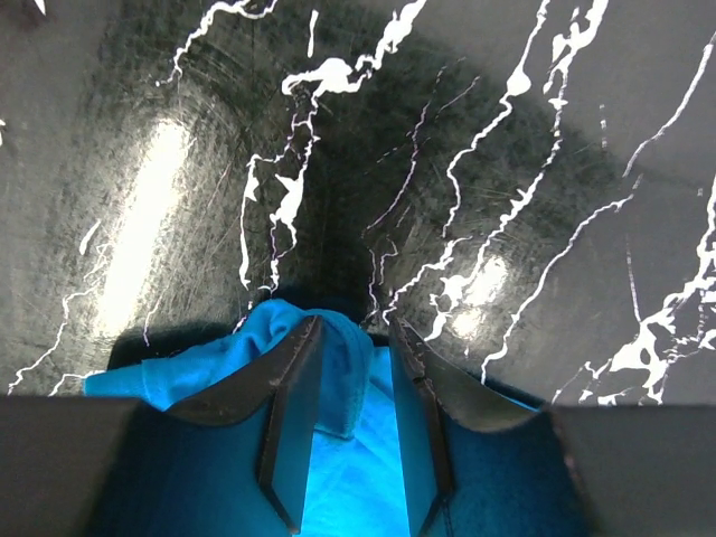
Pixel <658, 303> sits 17 centimeters from the camera.
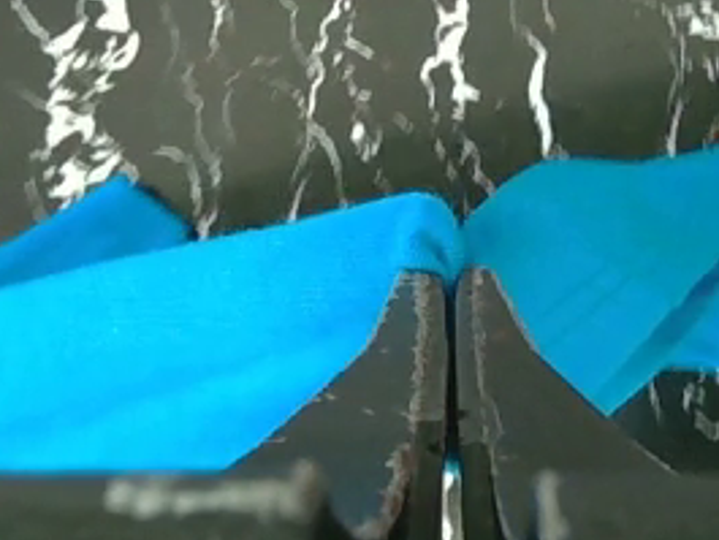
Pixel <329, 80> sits 54 centimeters from the camera.
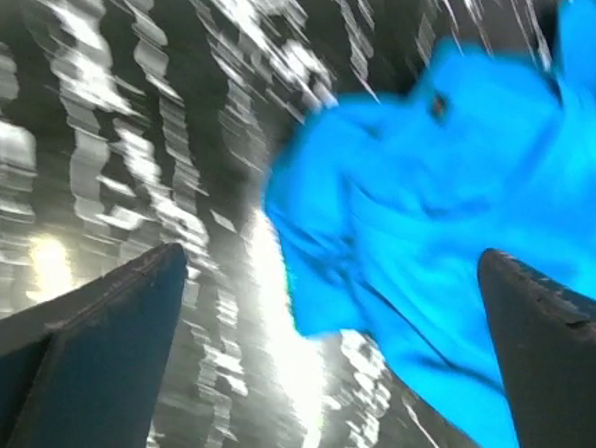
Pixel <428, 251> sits 35 centimeters from the camera.
